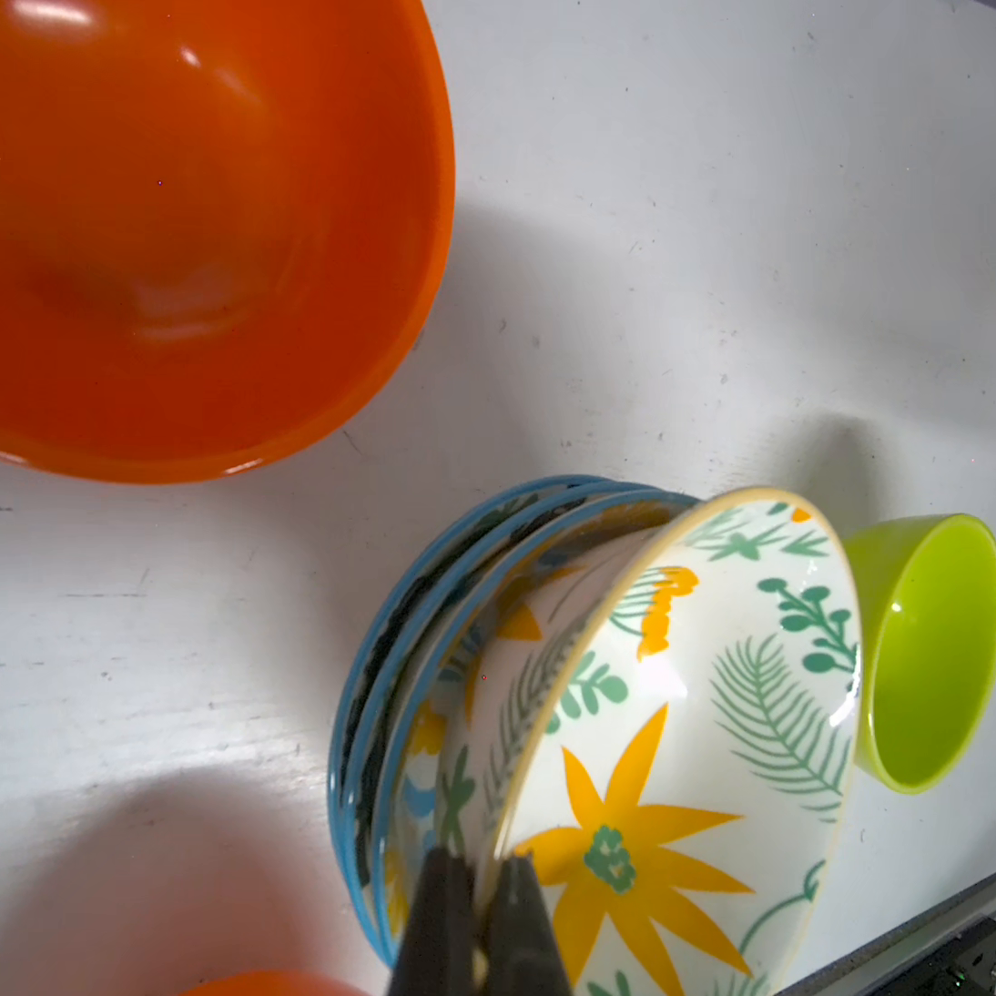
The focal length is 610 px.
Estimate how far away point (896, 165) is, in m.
0.292
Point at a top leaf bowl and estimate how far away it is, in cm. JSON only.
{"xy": [649, 741], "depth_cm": 17.1}
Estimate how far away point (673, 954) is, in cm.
14.8
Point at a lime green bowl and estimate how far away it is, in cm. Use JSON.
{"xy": [934, 688], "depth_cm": 28.8}
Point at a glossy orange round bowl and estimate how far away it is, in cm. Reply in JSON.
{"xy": [96, 221], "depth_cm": 13.1}
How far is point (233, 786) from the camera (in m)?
0.172
